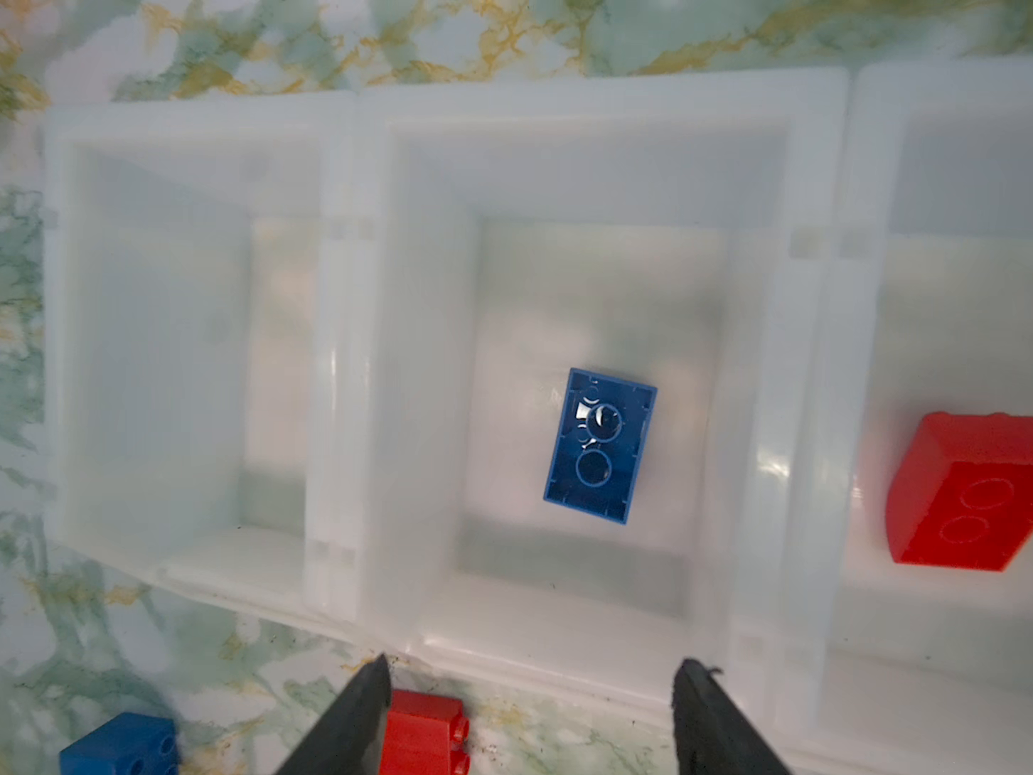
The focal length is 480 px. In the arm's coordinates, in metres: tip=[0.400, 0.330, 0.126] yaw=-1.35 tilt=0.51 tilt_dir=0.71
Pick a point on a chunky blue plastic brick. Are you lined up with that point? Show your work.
Chunky blue plastic brick: at (605, 416)
Spot straight below the gripper: (582, 542)
Gap right in the image ≈ 0.011 m
Gap up in the image ≈ 0.048 m
Image right, in the arm's axes = (cos(yaw), sin(yaw)) = (cos(-1.35), sin(-1.35)) = (0.219, -0.976)
Image up, in the arm's axes = (-sin(yaw), cos(yaw)) = (0.976, 0.219)
Move = gap right × image right + gap up × image up = 0.011 × (0.219, -0.976) + 0.048 × (0.976, 0.219) = (0.049, 0.000) m
Target = tip + move = (0.400, 0.330) + (0.049, 0.000) = (0.449, 0.330) m
Distance to move = √(0.049² + 0.000²) = 0.049 m
Lined up (within 0.02 m)? 0.049 ≥ 0.02, so no
